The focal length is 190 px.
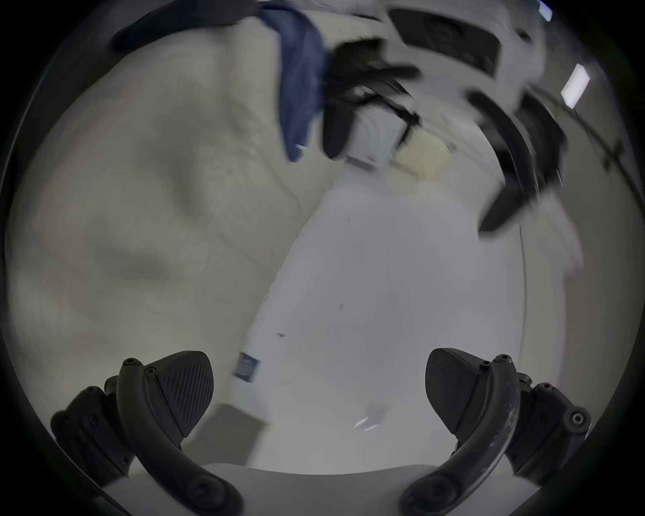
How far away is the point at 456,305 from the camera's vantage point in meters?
1.268

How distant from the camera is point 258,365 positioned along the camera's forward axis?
3.474 ft

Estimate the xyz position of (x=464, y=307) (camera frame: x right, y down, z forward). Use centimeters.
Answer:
(118.0, 41.0, 126.7)

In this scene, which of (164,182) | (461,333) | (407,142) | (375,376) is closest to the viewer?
(164,182)

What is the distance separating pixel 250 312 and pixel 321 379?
0.641 m

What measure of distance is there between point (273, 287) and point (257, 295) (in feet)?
1.016

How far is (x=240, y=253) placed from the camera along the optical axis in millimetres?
569

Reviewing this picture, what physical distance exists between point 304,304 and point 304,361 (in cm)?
37.6

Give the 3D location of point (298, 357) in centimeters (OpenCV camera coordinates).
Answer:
(-15.2, 62.6, 110.2)

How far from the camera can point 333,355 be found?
1.120m

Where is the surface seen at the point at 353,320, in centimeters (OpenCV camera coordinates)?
(20.5, 40.9, 119.9)

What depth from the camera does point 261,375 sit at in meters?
1.041

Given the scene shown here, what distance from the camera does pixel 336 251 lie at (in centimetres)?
134.4

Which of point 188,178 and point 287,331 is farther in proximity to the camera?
point 287,331

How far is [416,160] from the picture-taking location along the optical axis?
152.9 centimetres

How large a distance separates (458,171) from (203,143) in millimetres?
2638

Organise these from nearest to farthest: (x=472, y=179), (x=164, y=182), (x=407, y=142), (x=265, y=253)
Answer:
(x=164, y=182) < (x=265, y=253) < (x=407, y=142) < (x=472, y=179)

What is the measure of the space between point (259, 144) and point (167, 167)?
0.806ft

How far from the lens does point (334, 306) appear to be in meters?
1.221

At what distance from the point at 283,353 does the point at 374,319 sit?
2.069 ft

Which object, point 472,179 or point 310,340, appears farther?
point 472,179

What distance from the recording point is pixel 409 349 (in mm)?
1152

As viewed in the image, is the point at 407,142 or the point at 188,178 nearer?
the point at 188,178
